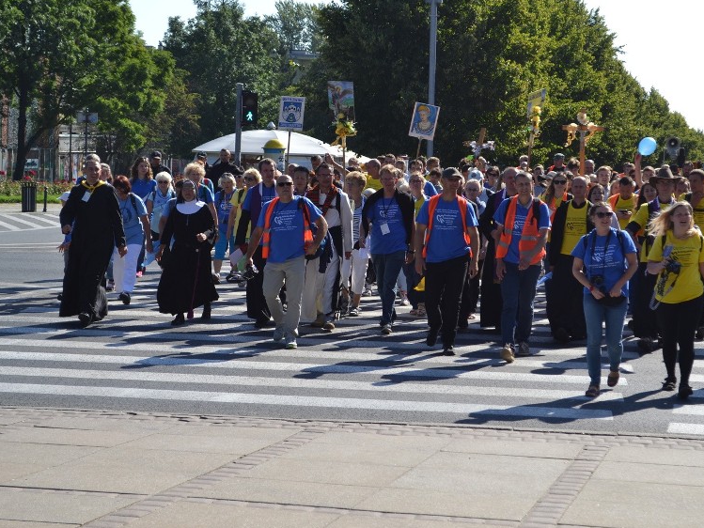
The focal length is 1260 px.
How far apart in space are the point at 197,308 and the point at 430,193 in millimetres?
3395

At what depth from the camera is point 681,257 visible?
1012 centimetres

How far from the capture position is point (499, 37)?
1934 inches

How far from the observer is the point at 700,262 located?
1015 centimetres

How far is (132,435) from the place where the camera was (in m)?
8.23

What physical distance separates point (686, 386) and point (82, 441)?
4.90 m

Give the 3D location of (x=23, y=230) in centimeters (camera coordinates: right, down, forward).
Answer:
(-895, -91, 3457)

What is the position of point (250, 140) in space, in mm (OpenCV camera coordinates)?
(-3004, -3658, 37446)

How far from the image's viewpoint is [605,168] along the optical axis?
17586mm

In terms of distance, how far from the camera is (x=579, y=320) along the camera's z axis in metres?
13.6

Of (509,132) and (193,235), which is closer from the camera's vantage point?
(193,235)

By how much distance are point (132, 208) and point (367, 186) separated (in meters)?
3.62

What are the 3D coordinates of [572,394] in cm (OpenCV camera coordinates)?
(181, 107, 1035)

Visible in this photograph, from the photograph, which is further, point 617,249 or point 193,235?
point 193,235

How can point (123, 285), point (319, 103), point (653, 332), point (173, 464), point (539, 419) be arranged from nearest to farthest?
1. point (173, 464)
2. point (539, 419)
3. point (653, 332)
4. point (123, 285)
5. point (319, 103)

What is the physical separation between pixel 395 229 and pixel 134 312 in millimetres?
3749

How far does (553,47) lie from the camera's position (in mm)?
59590

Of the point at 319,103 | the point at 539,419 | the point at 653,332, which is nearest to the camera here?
the point at 539,419

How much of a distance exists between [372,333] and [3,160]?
209ft

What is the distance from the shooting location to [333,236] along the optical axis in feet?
46.3

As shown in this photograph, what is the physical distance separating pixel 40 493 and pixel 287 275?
6.20 metres

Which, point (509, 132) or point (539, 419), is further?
point (509, 132)

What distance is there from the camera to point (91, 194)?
46.9 feet
